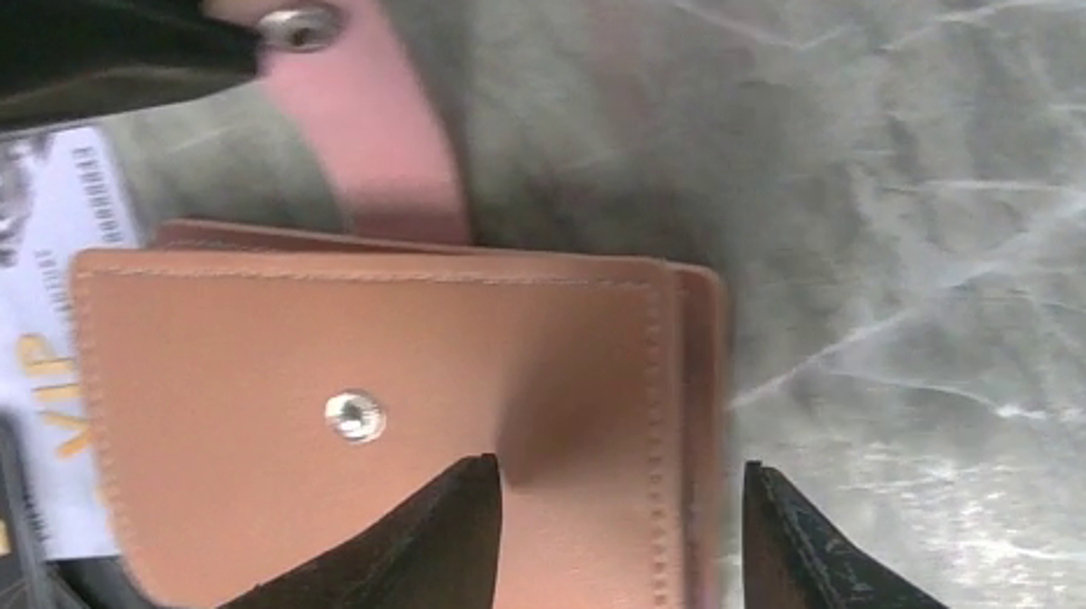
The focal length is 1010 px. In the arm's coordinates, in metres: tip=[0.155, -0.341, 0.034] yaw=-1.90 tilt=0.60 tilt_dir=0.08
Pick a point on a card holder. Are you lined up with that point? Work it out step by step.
Card holder: pixel (310, 361)
Going straight down, the gripper lands at: (622, 479)
Error right in the image: about -0.050 m
Error up in the image: about 0.014 m
Image right, in the arm's axes = (cos(yaw), sin(yaw)) = (cos(-1.90), sin(-1.90)) = (-0.323, -0.946)
Image up, in the arm's axes = (-sin(yaw), cos(yaw)) = (0.946, -0.323)
Move = error right * image right + error up * image up = -0.050 * (-0.323, -0.946) + 0.014 * (0.946, -0.323) = (0.029, 0.043) m
Goal = tip + move = (0.155, -0.341) + (0.029, 0.043) = (0.184, -0.298) m
Distance to move = sqrt(0.029^2 + 0.043^2) = 0.052 m
Lined up (within 0.02 m)? 0.052 >= 0.02, so no
